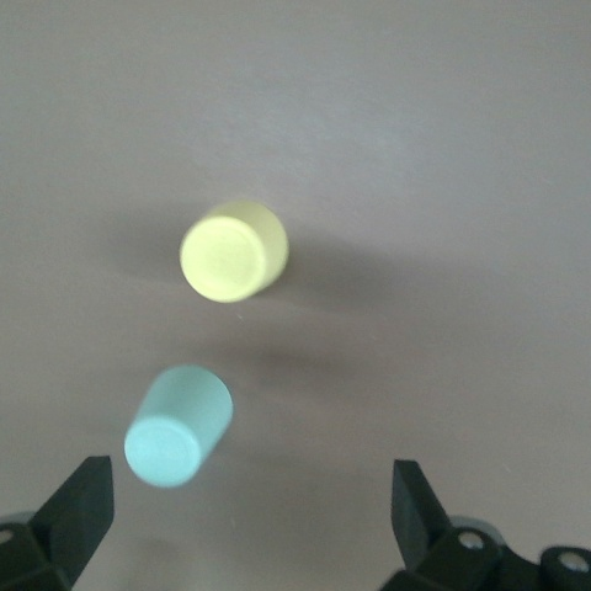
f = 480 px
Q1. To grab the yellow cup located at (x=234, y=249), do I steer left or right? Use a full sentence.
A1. In this image, the yellow cup located at (x=234, y=249) sits on the gripper's left.

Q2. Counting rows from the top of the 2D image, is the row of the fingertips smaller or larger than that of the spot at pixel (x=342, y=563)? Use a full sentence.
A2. The row number is smaller for the fingertips.

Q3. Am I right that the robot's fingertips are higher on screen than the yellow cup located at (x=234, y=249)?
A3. No.

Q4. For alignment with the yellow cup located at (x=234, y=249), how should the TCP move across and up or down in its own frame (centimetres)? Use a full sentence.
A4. To center the yellow cup located at (x=234, y=249) on the tool axis, the gripper moves 2.3 centimetres to the left and 7.3 centimetres up.

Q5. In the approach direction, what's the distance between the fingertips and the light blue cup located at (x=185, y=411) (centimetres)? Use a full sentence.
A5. The forward distance from the fingertips along the approach axis to the light blue cup located at (x=185, y=411) is 18.4 centimetres.

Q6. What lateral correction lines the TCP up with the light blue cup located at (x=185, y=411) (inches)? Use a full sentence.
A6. To line the gripper up with the light blue cup located at (x=185, y=411), it needs to move 2.5 inches to the left.

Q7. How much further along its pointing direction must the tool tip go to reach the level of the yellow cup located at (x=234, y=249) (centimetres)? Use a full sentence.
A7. Moving straight along its axis, the tool tip reaches the level of the yellow cup located at (x=234, y=249) after 15.5 centimetres.

